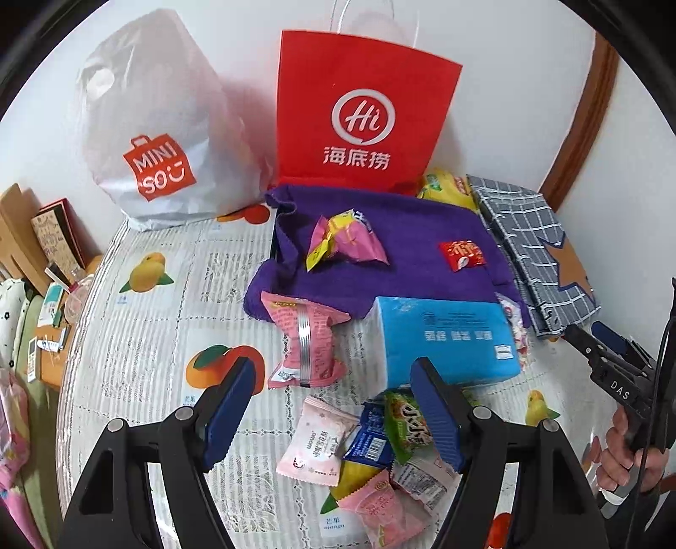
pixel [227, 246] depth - 12.7 in
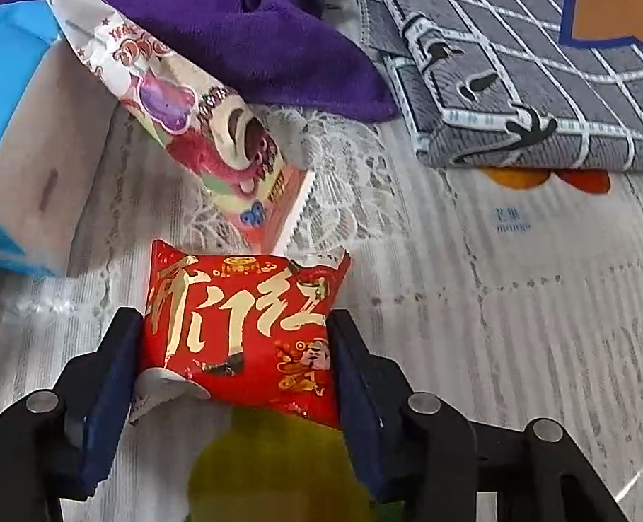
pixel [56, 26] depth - 3.9 in
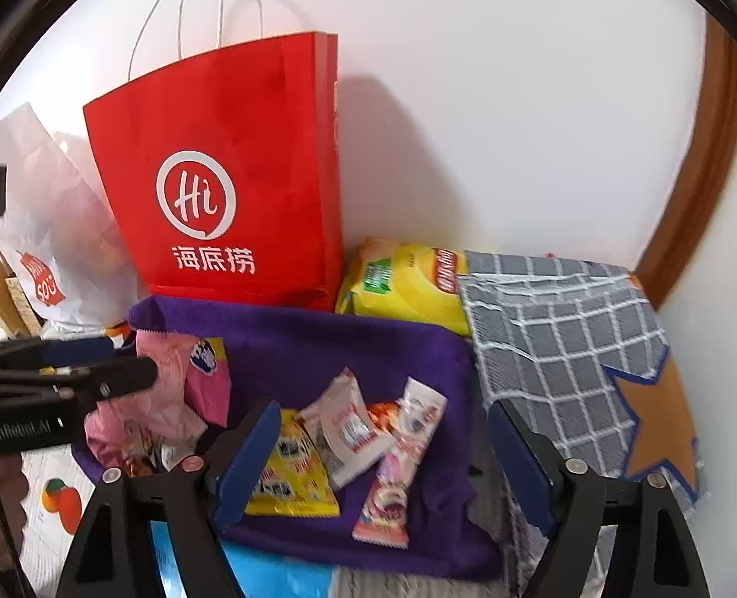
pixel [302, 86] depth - 6.1 in
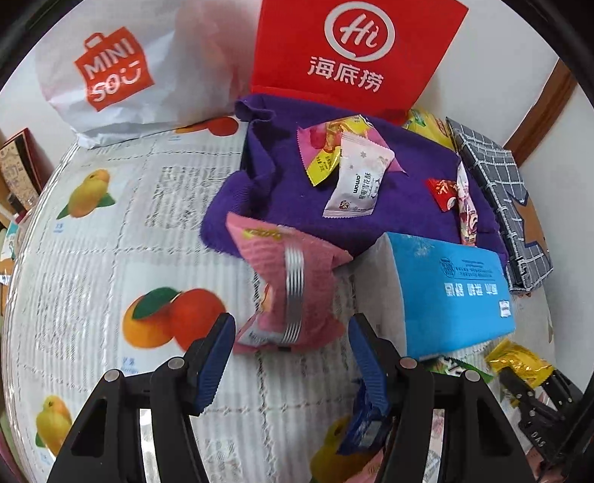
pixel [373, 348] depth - 3.2 in
